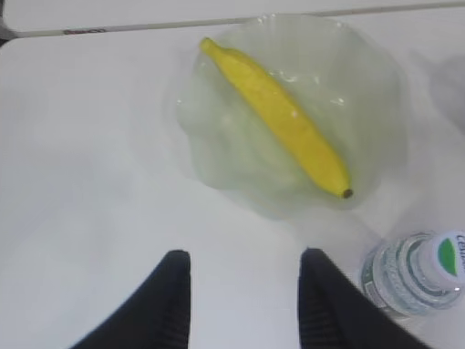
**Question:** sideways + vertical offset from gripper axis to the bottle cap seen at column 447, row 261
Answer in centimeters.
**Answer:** right: 11.6, down: 7.0

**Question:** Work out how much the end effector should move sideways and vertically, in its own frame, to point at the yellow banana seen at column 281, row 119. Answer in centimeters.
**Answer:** right: 4.1, down: 4.6

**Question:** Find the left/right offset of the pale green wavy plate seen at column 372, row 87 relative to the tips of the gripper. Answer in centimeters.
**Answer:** right: 13.3

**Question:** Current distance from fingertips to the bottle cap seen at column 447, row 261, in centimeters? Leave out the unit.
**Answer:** 18.0

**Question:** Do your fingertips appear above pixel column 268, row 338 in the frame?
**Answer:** yes

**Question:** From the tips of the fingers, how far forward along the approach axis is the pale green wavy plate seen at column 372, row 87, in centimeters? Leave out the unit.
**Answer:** 34.9

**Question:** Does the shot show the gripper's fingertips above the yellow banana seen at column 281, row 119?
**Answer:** no

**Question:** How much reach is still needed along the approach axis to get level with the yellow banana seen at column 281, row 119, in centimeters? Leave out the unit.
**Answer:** 32.9

